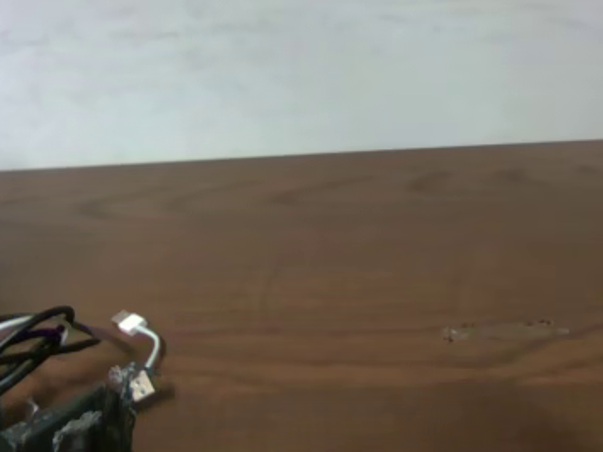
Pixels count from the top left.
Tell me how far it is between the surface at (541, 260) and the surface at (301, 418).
Roughly 21.8 centimeters.
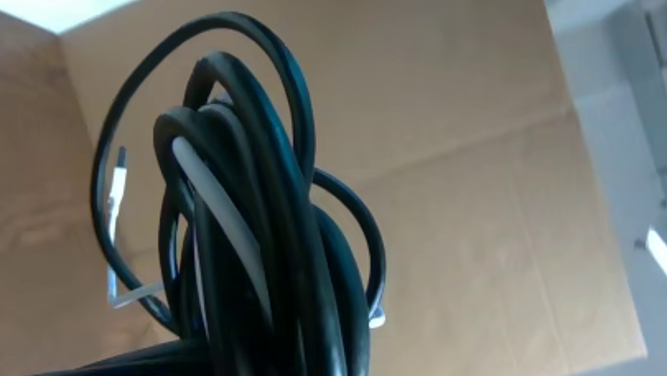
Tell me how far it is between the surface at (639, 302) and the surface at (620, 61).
Roughly 129.4 centimeters.
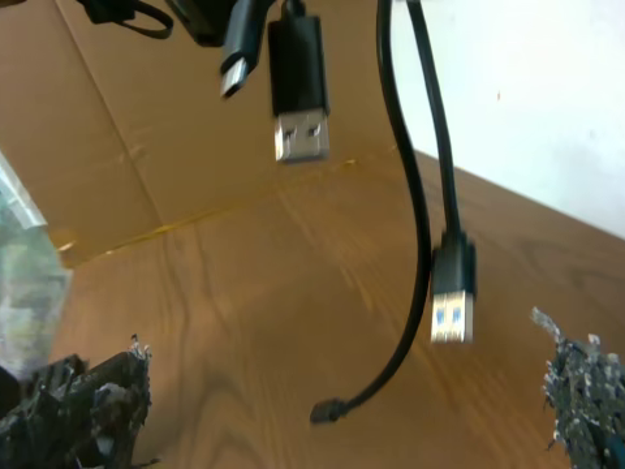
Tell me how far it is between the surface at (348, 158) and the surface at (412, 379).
Roughly 66.7 centimeters.
